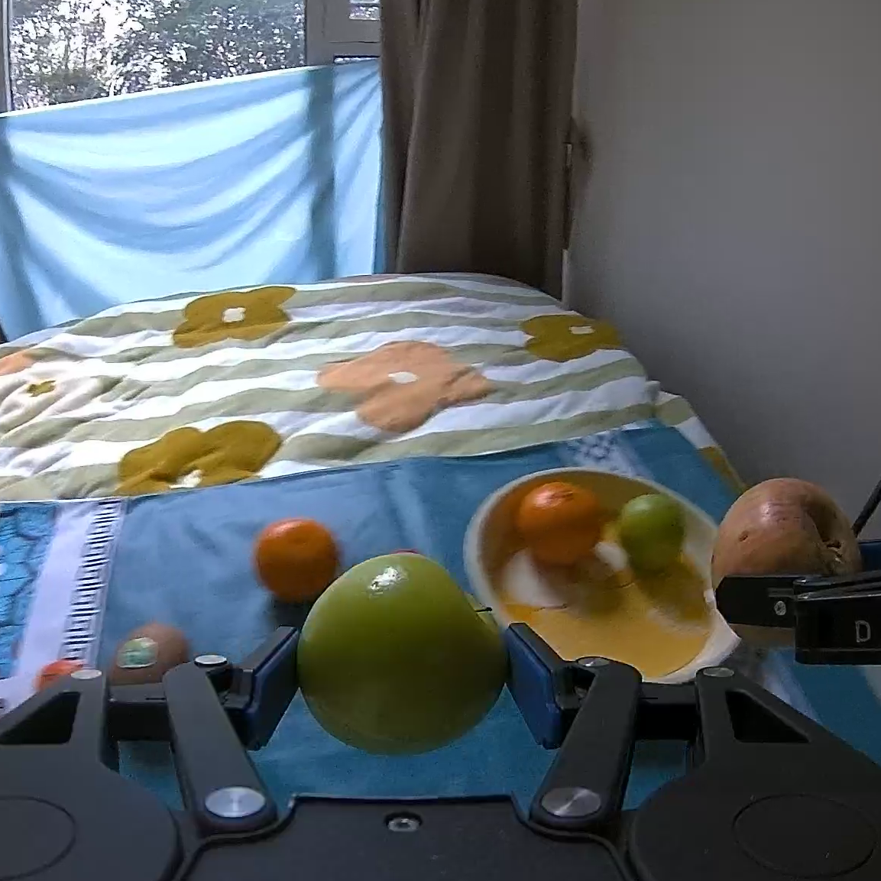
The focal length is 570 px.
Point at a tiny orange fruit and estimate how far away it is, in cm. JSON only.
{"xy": [296, 553], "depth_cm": 35.2}
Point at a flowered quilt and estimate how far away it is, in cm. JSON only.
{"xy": [182, 391], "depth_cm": 95.1}
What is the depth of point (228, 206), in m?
1.38
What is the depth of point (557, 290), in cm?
151.8
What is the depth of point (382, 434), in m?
0.86
